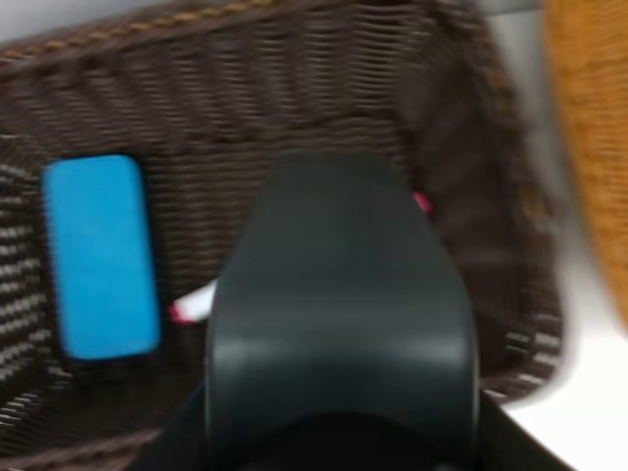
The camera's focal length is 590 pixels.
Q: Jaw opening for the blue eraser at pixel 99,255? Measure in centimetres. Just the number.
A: 5.8
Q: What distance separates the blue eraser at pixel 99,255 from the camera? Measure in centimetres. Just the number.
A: 33.4
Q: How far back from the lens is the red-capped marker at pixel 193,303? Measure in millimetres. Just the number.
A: 329
